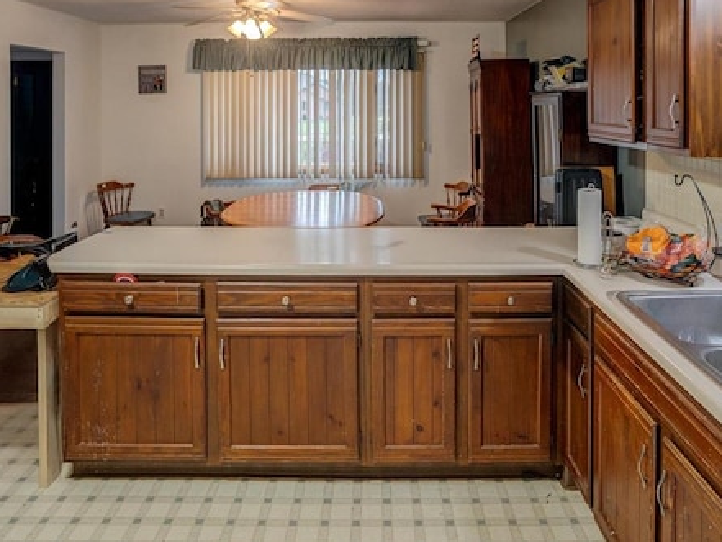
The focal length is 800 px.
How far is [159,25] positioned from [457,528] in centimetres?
625

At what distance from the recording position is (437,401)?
2.89 m

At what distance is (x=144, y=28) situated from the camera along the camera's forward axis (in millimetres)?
7612

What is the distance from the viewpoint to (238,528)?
2719mm

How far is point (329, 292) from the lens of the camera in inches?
112

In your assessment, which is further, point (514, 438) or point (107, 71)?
point (107, 71)

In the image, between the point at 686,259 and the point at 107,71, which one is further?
the point at 107,71

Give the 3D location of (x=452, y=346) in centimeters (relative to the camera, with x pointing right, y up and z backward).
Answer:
(33, -27, -285)

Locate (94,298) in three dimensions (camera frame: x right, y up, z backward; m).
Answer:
(-0.96, -0.10, -2.91)

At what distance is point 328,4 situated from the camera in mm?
6315

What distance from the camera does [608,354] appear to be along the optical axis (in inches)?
90.3

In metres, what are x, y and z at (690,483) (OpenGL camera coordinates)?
(0.68, -0.44, -1.64)

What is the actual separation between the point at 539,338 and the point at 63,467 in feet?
6.18

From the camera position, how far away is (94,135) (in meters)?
7.58

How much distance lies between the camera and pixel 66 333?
294cm

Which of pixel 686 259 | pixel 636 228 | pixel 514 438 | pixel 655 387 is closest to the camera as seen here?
pixel 655 387

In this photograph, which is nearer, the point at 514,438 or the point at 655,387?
the point at 655,387

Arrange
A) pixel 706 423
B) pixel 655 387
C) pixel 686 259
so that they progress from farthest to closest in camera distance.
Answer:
pixel 686 259, pixel 655 387, pixel 706 423

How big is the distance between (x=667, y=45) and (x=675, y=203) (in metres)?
0.86

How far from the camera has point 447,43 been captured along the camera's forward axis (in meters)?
7.48

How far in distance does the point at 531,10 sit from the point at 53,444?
16.8 ft

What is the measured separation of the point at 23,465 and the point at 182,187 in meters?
4.86

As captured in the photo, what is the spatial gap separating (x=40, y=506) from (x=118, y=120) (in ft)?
18.1
